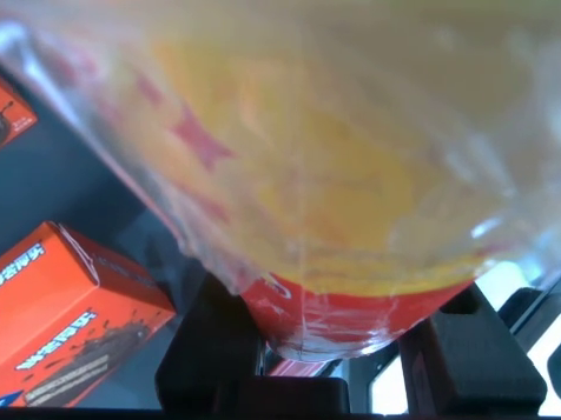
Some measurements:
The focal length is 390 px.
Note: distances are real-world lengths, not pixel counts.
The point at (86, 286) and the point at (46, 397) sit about 8.3 centimeters from each other.
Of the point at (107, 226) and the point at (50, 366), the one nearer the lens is the point at (50, 366).
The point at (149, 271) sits 25.9 centimeters from the camera.
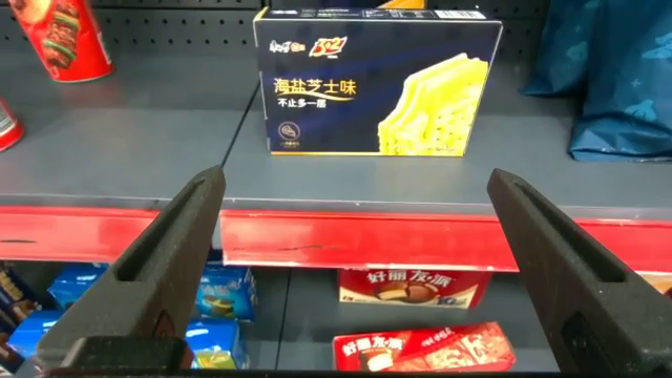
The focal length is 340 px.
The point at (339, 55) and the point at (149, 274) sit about 20.4 centimeters from each other.
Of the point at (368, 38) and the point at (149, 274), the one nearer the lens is the point at (149, 274).
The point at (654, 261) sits 24.4 centimeters from the camera.
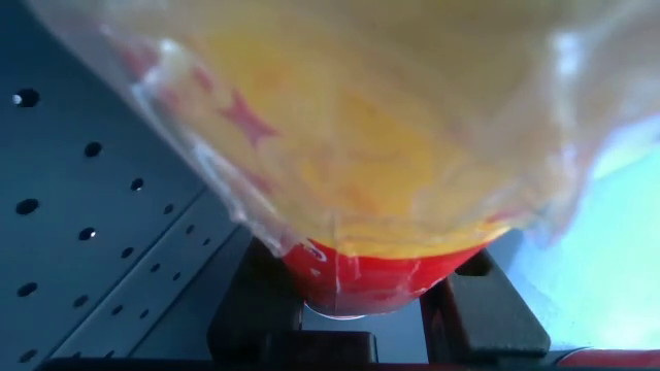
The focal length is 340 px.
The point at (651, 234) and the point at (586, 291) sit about 6.2 centimeters from each other.
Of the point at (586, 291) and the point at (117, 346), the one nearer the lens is the point at (117, 346).
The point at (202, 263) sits 18.6 centimeters from the camera.
